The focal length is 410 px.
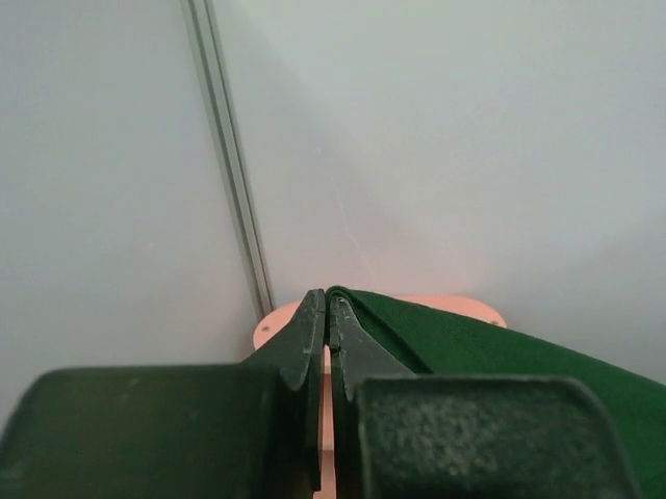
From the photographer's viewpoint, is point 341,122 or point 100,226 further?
point 341,122

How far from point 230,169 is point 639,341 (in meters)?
0.74

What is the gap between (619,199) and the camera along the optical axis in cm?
58.0

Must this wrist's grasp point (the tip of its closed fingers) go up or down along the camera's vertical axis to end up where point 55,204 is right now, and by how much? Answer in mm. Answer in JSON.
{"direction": "up", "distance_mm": 64}

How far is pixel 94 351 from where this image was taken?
399mm

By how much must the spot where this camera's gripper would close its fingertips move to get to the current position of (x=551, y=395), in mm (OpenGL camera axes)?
(19, 8, 117)

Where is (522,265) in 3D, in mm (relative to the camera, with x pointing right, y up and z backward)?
(305, -20, -654)

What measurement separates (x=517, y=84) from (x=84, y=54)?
0.51 metres

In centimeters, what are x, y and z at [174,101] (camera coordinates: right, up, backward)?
(-21.3, 20.2, -53.6)

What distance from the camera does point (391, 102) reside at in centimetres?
58.1

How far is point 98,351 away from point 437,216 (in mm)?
494

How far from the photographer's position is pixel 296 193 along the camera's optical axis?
674mm

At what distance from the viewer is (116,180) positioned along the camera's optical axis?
0.43m

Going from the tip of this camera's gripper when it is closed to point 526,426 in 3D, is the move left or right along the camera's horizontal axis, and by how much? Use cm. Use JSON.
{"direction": "right", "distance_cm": 1.7}

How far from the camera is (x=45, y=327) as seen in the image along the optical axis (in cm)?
34.9

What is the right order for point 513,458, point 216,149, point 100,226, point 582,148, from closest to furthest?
point 513,458 < point 100,226 < point 582,148 < point 216,149

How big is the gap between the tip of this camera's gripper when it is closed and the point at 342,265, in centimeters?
57.0

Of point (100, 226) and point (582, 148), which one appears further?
point (582, 148)

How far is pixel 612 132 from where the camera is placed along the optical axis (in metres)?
0.54

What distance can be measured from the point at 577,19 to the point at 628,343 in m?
0.52

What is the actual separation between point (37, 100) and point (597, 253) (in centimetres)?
73.0

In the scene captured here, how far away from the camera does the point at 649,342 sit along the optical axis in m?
0.67

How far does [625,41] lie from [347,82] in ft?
1.16

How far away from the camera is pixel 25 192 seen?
1.097 ft

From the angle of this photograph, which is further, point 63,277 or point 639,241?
point 639,241

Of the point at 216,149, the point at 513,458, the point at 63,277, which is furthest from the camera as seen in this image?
the point at 216,149

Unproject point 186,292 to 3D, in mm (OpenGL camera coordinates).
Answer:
(-202, -54, -554)
